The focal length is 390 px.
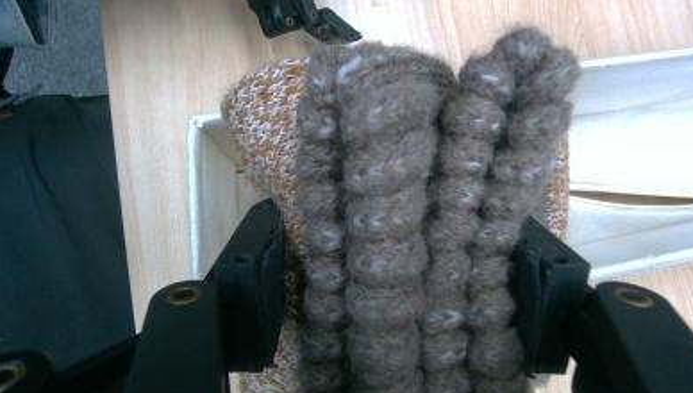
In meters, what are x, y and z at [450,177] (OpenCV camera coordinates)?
(0.021, -0.004, 0.077)

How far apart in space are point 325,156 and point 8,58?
493 mm

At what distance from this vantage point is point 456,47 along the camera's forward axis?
29.7 cm

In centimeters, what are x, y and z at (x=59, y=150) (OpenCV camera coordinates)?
(-24.8, -3.9, 33.5)

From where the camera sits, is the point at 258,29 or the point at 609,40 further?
the point at 609,40

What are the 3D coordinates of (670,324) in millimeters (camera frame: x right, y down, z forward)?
(51, 20, 60)

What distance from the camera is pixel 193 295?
0.07 metres

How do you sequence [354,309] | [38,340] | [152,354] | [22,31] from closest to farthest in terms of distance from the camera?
1. [152,354]
2. [354,309]
3. [22,31]
4. [38,340]

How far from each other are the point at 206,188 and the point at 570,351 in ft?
0.51

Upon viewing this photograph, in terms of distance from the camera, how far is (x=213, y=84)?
0.905 feet

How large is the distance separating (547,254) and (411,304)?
1.09 inches

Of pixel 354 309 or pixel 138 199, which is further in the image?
pixel 138 199

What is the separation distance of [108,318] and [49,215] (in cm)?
9.7

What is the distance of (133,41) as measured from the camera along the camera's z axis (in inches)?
10.77

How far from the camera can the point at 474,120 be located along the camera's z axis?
7.5 centimetres

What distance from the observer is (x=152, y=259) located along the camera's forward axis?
0.848 feet

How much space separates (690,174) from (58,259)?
49.6cm

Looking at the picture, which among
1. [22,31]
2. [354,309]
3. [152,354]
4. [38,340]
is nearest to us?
[152,354]

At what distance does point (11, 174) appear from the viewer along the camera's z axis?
31.4 centimetres

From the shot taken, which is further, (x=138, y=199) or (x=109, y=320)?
(x=109, y=320)

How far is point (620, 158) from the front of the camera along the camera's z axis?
0.29 metres

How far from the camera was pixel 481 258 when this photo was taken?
3.12 inches

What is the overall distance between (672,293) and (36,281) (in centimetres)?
48.7
